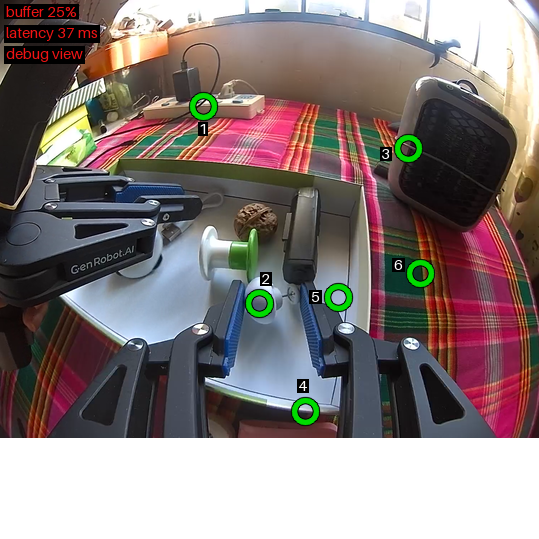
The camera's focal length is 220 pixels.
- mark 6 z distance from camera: 140 mm
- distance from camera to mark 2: 103 mm
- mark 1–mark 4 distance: 416 mm
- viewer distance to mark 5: 129 mm
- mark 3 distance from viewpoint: 158 mm
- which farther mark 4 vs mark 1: mark 1
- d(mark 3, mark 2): 173 mm
